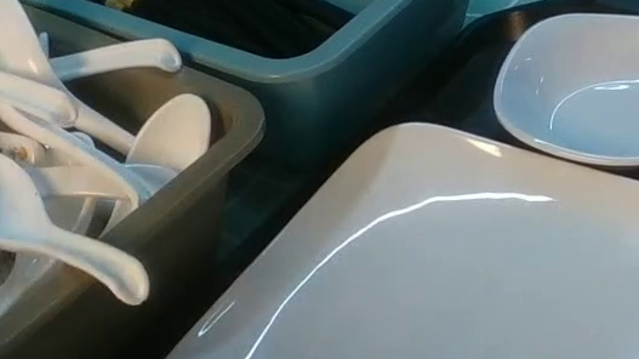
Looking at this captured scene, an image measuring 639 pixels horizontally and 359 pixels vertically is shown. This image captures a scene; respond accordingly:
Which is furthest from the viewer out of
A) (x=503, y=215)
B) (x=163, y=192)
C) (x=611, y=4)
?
(x=611, y=4)

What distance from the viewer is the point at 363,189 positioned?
56.4cm

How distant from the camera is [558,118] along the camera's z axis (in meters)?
0.604

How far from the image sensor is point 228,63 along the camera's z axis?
53.9 centimetres

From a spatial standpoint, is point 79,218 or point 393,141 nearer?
point 79,218

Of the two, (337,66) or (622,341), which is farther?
(337,66)

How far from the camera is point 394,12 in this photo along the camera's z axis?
22.50 inches

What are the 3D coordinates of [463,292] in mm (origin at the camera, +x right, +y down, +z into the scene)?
(68, 53, 510)

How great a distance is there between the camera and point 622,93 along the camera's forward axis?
615mm

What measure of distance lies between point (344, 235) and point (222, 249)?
67mm

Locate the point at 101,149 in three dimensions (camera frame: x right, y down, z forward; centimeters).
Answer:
(-10.5, -1.4, 53.2)

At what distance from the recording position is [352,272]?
1.732ft

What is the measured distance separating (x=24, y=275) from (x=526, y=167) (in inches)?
9.95

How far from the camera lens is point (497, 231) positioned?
0.538 metres

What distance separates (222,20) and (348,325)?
0.286 m

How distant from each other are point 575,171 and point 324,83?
133 millimetres

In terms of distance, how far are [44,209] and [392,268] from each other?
0.165m

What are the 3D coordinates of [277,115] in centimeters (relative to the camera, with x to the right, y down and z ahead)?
(-2.2, -3.3, 56.9)

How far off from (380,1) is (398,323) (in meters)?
0.174

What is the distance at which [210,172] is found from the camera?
48.2 cm

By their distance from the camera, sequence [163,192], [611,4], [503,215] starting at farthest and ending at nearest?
[611,4] → [503,215] → [163,192]

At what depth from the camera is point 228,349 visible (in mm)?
490

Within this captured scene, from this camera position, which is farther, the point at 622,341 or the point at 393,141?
the point at 393,141
